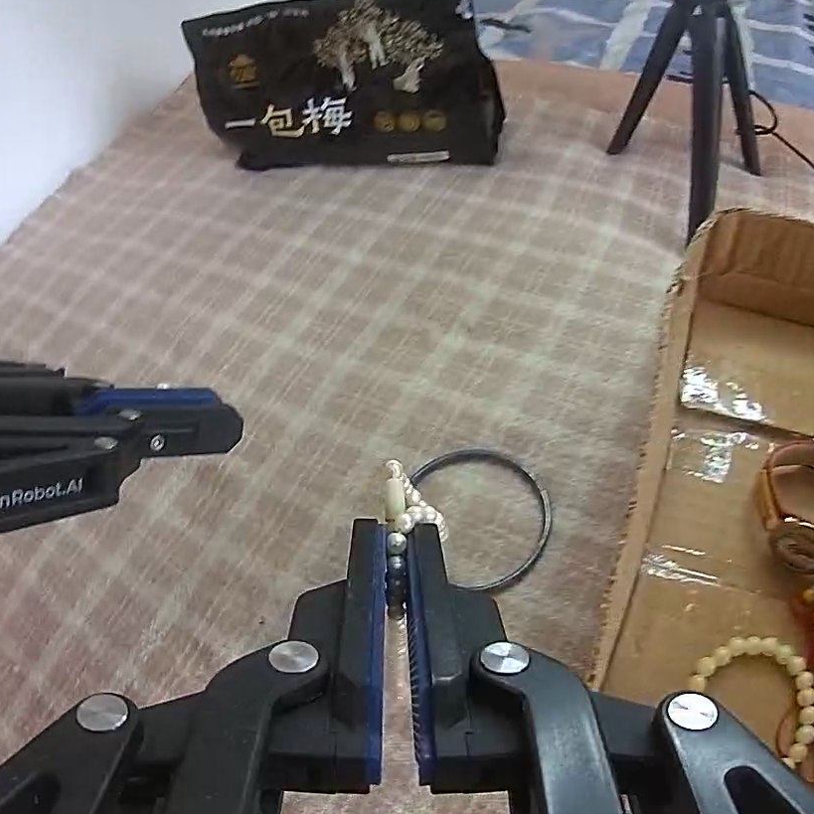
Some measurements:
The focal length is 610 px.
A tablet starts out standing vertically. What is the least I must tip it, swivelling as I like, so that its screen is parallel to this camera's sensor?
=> 53°.
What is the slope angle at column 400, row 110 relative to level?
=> 78°.
